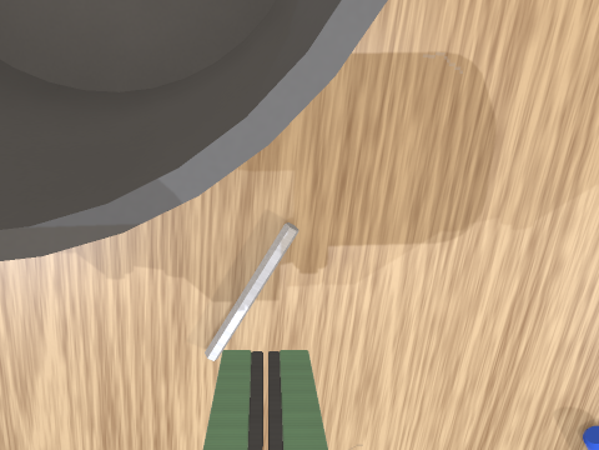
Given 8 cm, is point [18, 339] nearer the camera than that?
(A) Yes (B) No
(B) No

